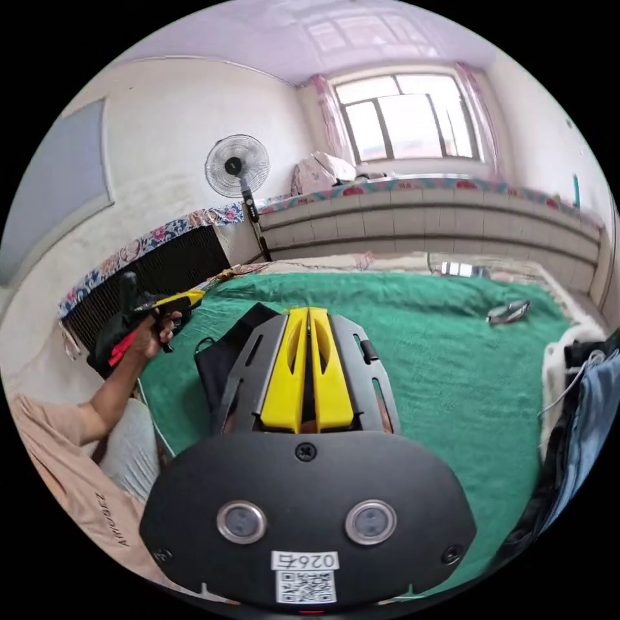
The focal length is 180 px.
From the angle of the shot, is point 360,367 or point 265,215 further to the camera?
point 265,215

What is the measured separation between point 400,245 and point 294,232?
936 millimetres

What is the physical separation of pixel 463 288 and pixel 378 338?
0.311 meters

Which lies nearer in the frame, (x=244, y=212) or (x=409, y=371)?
(x=409, y=371)

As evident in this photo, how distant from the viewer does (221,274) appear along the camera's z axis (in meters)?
1.021

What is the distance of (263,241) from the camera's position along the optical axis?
1.456 metres

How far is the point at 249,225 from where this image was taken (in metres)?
1.647

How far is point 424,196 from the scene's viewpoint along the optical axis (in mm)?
936

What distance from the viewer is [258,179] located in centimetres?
106.9

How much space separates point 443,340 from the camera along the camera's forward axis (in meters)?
0.329

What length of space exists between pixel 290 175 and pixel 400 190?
186.1cm

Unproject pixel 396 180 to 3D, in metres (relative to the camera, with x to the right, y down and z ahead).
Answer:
(0.571, -0.895, 0.955)

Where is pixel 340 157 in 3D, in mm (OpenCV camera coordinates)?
(478, -2677, 2424)

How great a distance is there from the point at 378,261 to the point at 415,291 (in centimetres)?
30.3

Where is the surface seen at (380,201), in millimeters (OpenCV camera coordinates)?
(484, -796, 1105)

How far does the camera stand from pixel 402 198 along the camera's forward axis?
102.1cm

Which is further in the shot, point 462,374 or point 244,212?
point 244,212

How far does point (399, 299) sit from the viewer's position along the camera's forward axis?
0.467m

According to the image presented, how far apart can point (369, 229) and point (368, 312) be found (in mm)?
1075

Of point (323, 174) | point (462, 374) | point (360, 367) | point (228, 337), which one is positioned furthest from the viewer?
point (323, 174)

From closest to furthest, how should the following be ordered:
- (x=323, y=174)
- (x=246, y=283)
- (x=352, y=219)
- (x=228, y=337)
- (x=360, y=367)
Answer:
(x=360, y=367) < (x=228, y=337) < (x=246, y=283) < (x=352, y=219) < (x=323, y=174)

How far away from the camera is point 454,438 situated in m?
0.182

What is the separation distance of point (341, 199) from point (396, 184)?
1.381ft
